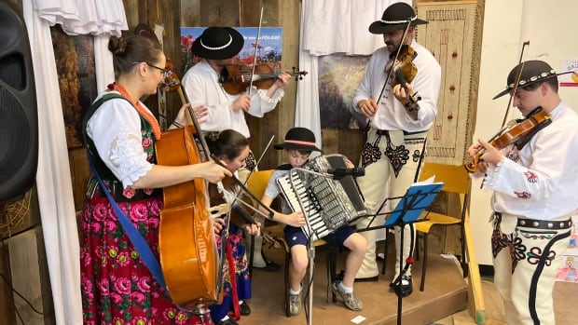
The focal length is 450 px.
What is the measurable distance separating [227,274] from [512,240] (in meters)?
1.36

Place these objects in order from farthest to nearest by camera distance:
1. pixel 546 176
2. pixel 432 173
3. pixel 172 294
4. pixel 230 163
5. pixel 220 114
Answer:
pixel 432 173, pixel 220 114, pixel 230 163, pixel 546 176, pixel 172 294

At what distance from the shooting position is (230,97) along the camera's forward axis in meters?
2.87

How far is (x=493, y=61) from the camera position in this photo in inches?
130

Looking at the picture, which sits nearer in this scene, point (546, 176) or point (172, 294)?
point (172, 294)

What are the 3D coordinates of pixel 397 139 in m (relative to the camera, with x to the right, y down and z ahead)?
(0.67, -0.14, 2.78)

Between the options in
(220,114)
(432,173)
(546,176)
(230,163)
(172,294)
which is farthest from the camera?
(432,173)

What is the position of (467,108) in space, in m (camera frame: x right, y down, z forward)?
(1.34, -0.41, 3.38)

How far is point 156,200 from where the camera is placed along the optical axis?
5.26 ft

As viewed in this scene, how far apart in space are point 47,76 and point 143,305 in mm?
1203

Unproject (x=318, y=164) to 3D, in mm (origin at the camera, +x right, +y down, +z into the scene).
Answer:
(157, 10, 2398)

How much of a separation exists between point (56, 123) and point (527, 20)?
324cm

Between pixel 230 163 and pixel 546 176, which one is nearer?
pixel 546 176

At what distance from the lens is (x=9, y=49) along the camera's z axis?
4.00 feet

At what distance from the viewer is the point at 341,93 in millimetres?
3547

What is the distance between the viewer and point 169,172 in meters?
1.47

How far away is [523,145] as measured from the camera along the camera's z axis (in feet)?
6.77

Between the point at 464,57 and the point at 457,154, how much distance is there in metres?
0.73

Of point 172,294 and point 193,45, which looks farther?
point 193,45

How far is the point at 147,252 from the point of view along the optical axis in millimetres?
1547

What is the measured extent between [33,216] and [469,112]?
295 cm

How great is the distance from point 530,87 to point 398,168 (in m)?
0.96

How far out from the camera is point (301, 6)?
3.42 m
